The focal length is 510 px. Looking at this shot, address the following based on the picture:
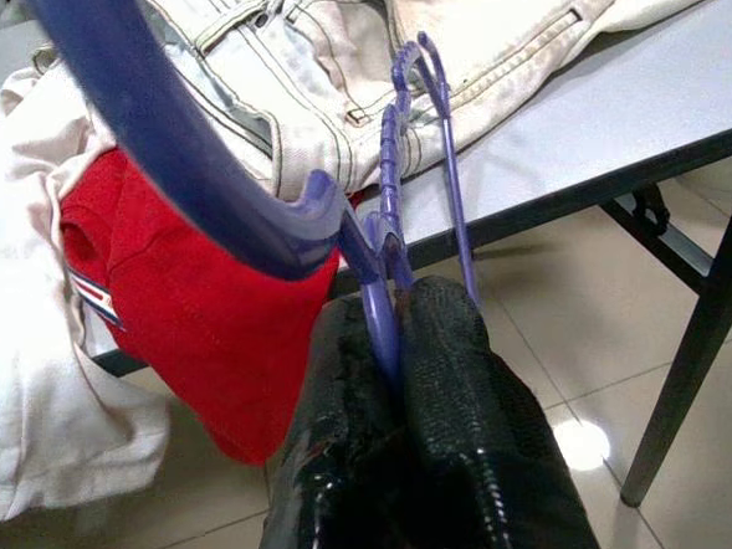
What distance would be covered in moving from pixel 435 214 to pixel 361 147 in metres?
0.04

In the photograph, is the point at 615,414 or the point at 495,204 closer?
the point at 495,204

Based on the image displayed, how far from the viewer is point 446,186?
22.3cm

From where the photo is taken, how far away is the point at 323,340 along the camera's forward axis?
0.248 feet

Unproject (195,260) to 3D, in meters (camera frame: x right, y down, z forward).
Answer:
(-0.069, -0.006, 0.203)

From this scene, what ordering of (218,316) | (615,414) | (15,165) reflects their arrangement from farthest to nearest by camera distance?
1. (615,414)
2. (15,165)
3. (218,316)

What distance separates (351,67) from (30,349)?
7.46 inches

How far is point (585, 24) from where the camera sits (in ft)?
0.86

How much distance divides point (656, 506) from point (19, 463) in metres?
0.86

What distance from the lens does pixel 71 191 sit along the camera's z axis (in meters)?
0.25

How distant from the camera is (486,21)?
262mm

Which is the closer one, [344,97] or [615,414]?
[344,97]

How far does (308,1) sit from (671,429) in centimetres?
59.5

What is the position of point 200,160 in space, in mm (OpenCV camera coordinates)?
(-15, -11, 47)

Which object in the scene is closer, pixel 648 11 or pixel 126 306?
pixel 126 306

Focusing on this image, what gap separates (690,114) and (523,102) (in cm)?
7.5

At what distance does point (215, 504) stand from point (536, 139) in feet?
2.90

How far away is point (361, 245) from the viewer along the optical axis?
0.07m

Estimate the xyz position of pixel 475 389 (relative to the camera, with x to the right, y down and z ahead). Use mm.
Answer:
(13, 14, 61)

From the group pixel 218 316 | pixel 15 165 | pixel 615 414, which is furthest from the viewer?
pixel 615 414

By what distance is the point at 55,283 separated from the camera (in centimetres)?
21.0

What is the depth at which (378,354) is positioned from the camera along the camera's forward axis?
0.07 meters

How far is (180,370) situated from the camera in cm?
20.0
